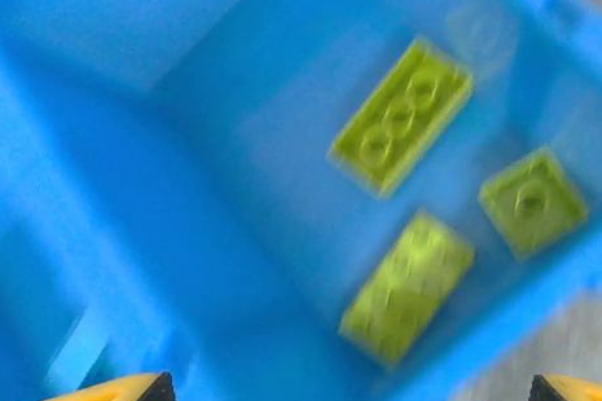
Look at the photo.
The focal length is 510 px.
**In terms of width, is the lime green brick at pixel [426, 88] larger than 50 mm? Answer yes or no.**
no

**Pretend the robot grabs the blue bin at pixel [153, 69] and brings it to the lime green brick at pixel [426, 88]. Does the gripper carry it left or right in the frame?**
right

